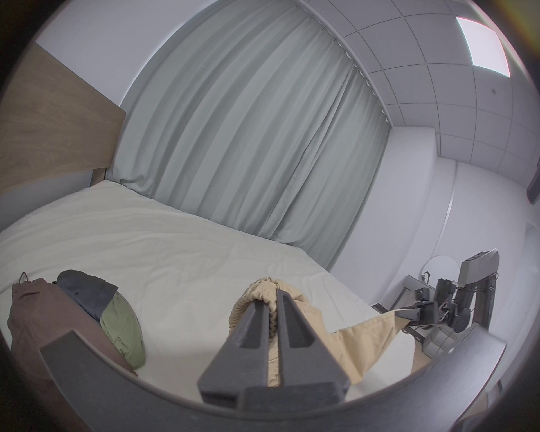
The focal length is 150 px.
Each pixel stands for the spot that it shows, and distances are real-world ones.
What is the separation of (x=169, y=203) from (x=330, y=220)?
171.3 cm

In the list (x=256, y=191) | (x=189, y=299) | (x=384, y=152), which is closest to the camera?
(x=189, y=299)

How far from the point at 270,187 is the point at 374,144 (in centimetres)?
177.5

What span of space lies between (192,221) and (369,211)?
2.225m

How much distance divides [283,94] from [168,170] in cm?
110.1

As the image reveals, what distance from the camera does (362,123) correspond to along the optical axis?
1499mm

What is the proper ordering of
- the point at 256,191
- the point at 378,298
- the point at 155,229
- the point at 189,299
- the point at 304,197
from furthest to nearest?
the point at 378,298
the point at 304,197
the point at 256,191
the point at 155,229
the point at 189,299

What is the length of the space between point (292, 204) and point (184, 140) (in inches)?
44.29

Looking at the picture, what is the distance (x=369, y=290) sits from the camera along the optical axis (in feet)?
5.375

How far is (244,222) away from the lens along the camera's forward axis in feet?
4.334

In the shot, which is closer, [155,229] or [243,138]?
[155,229]

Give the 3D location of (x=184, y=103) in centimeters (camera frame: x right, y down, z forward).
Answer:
(-58.5, -77.2, 74.3)

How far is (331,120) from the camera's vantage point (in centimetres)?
128.8

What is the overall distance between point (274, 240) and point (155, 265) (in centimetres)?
118.8

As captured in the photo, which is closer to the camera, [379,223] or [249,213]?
[249,213]

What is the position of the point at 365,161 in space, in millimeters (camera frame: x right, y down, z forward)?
(1317, -761, 1727)

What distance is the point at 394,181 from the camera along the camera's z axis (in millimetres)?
1718

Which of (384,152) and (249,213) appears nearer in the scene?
(249,213)

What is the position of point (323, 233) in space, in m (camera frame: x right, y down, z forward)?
(0.668, 0.212, 1.782)

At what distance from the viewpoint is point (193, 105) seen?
78.3 cm

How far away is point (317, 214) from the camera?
5.213ft

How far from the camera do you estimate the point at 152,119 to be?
0.671 m

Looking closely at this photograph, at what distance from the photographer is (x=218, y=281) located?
1.642 ft
